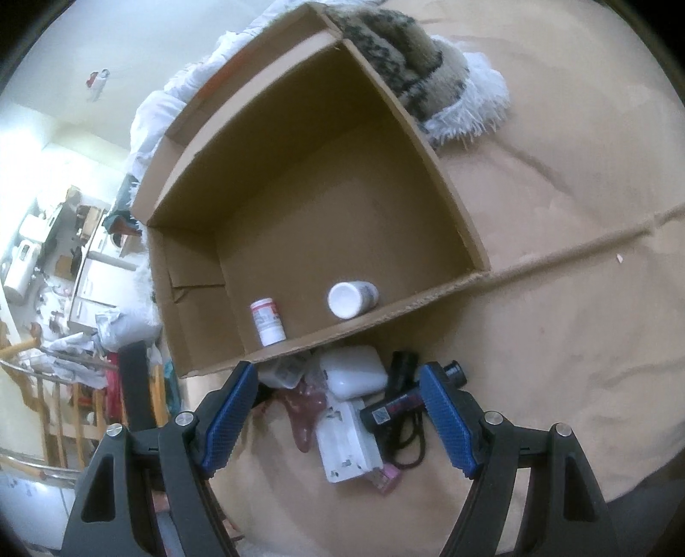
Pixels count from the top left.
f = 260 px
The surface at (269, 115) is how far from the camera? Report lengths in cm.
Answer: ~17.4 cm
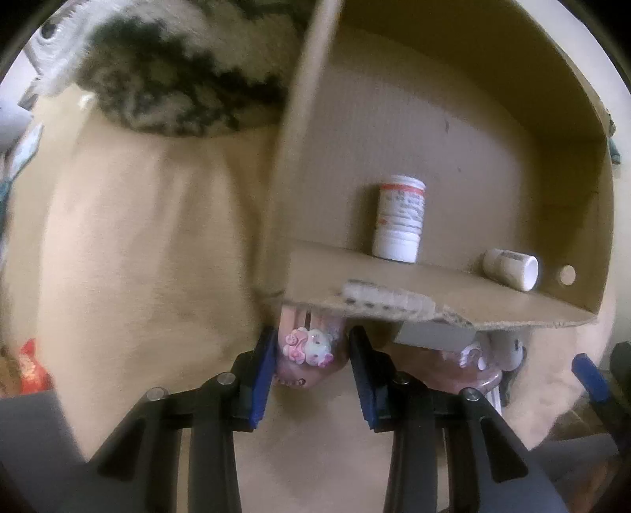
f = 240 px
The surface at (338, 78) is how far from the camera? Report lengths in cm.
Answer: ~12.5 cm
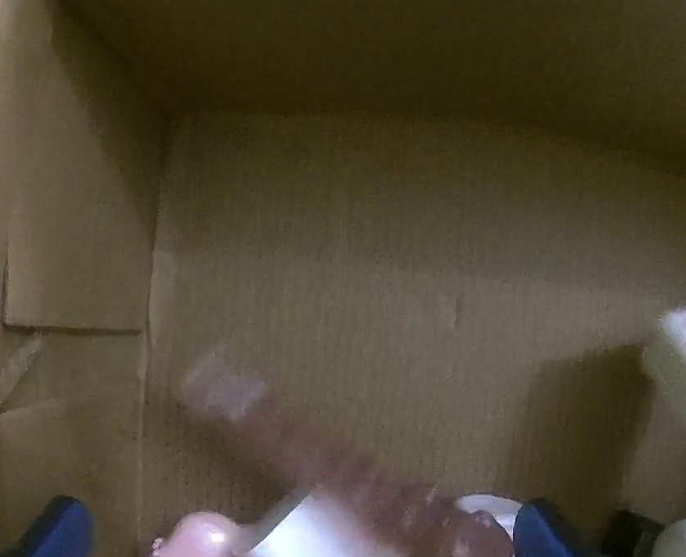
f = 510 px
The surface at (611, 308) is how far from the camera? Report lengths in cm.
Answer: ~16.7 cm
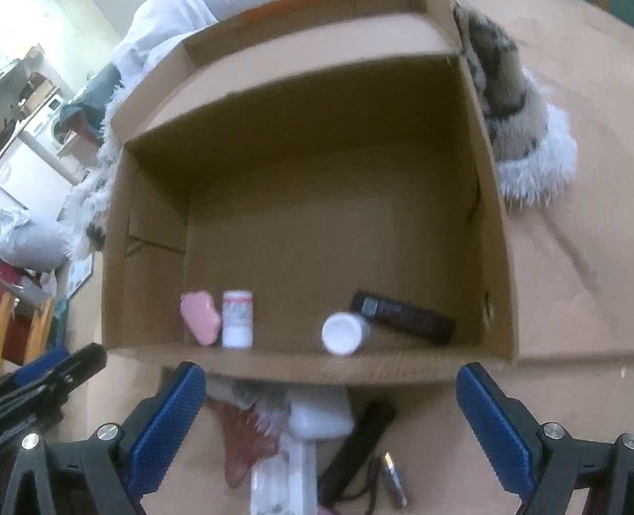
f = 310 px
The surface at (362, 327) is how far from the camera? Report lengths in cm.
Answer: ~20.8 cm
